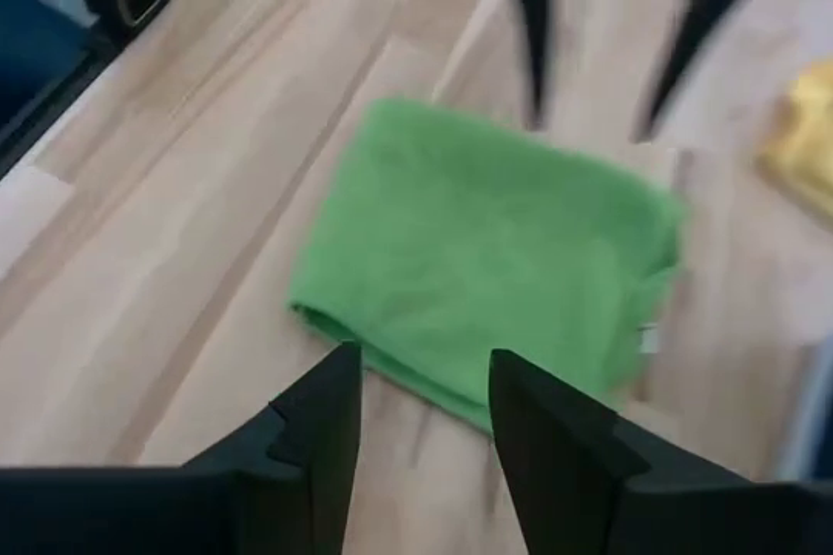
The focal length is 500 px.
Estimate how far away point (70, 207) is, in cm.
26.5
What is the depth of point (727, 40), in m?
0.409
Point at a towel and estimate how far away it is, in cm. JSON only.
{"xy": [494, 244], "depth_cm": 29.0}
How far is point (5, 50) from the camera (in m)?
0.591
